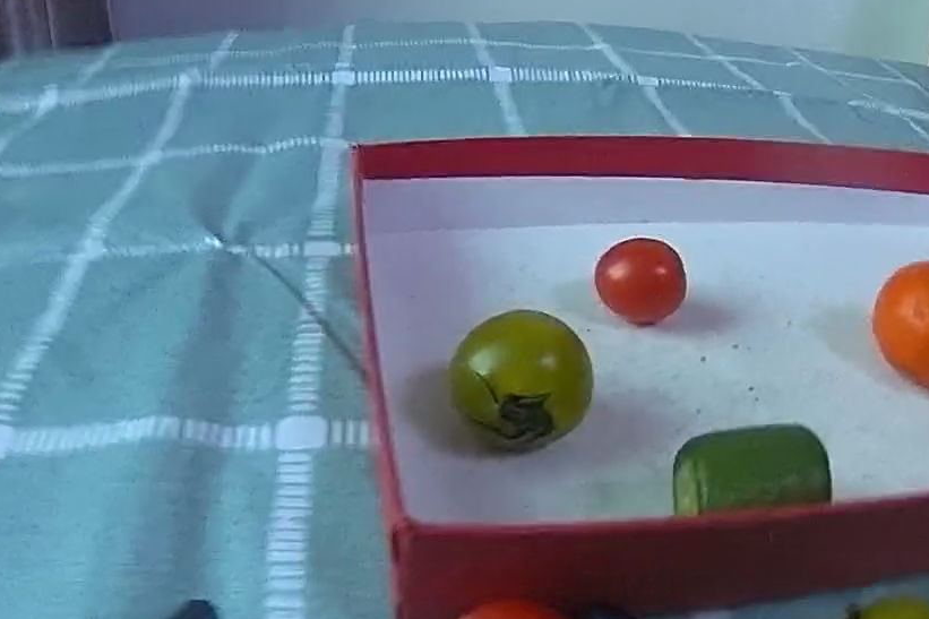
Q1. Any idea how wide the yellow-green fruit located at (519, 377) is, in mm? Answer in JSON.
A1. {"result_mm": 34}

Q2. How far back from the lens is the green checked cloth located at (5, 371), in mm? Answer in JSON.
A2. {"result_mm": 240}

